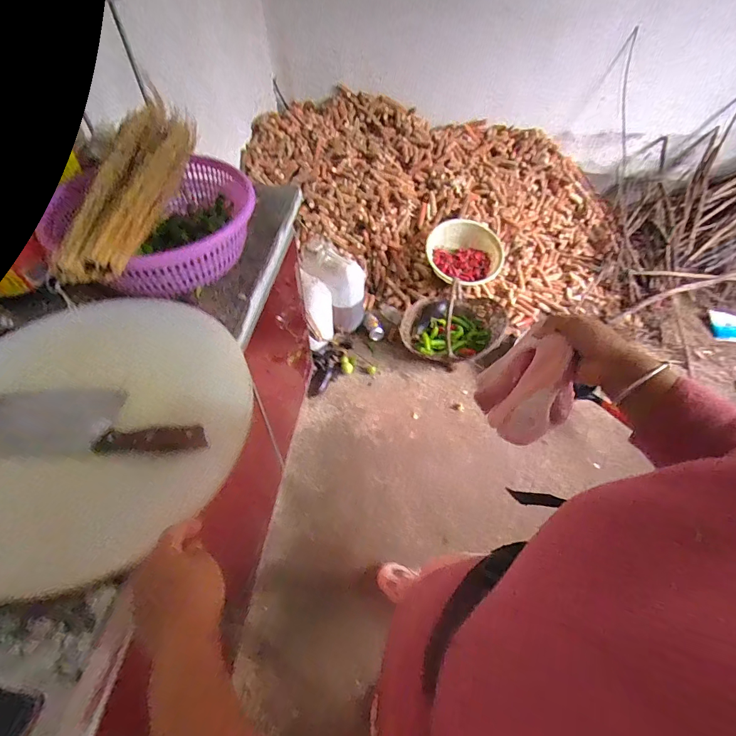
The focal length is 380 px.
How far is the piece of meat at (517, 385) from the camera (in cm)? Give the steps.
Endpoints: (489, 426), (572, 350)
Physical span ≈ 13.2 cm
Span in pixels = √((572 − 489)² + (426 − 350)²) = 113 px
Depth = focal length × physical span / span in pixels = 380 × 13.2 / 113 = 44.4 cm
